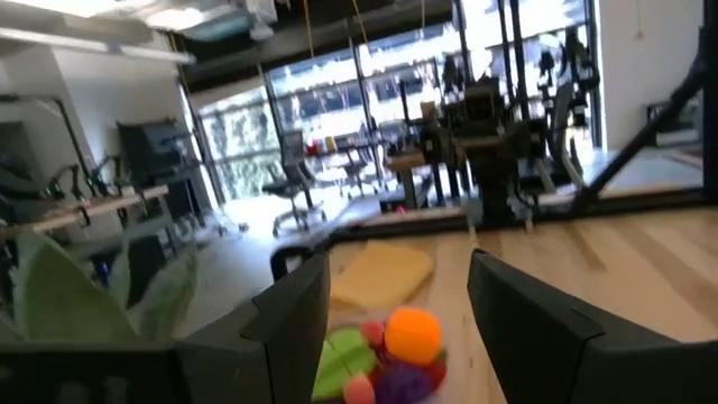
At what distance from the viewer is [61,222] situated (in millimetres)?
2667

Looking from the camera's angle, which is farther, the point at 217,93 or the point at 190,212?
the point at 217,93

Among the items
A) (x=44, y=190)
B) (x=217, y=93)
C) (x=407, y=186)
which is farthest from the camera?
(x=217, y=93)

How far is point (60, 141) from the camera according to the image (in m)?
3.726

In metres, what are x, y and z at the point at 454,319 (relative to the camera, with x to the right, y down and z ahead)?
(0.120, 0.147, 0.472)

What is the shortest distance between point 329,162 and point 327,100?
853mm

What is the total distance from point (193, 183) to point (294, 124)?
157.6 cm

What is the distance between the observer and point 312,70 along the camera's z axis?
4877 millimetres

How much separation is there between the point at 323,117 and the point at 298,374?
505.0 centimetres

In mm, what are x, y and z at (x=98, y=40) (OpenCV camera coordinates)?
(-3095, -1935, 4207)

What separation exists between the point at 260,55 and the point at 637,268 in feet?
17.508

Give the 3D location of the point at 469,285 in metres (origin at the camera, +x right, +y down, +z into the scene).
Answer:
(0.031, 0.023, 0.105)

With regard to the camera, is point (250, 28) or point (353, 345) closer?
point (353, 345)

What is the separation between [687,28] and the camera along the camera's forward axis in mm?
3929

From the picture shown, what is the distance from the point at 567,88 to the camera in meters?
2.050

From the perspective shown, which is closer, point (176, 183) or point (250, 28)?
point (176, 183)

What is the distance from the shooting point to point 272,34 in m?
4.906

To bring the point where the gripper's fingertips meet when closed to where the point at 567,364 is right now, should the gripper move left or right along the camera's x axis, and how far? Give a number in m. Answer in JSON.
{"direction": "right", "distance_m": 0.025}

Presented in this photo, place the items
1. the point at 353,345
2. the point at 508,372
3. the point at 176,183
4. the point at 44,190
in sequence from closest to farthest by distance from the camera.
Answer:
the point at 508,372 → the point at 353,345 → the point at 44,190 → the point at 176,183

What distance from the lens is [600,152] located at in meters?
4.362

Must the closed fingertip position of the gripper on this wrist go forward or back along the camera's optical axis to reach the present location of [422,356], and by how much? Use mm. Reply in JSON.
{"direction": "forward", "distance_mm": 215}

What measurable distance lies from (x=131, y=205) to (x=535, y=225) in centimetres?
380.1

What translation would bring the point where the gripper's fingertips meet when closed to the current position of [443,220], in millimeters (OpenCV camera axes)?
(172, 13, 707)

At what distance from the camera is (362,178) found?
15.411ft

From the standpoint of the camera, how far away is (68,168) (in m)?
3.463

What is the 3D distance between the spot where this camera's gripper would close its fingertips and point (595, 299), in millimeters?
451

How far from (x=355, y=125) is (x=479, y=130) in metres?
4.414
